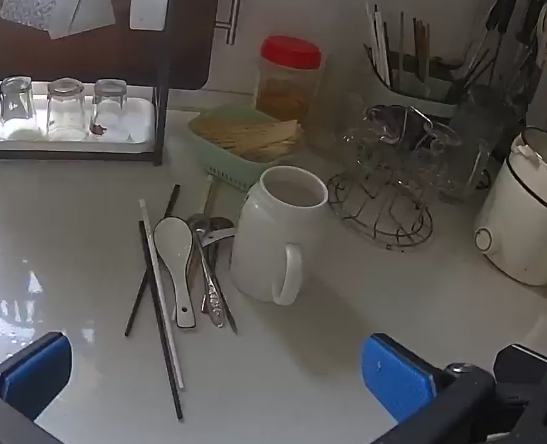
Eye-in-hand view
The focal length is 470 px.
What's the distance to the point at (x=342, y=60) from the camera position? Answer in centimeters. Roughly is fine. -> about 76 cm
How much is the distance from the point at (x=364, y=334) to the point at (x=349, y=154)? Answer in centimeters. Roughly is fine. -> about 26 cm
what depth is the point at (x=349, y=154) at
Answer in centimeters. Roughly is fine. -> about 65 cm
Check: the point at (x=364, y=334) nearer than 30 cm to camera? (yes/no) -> no
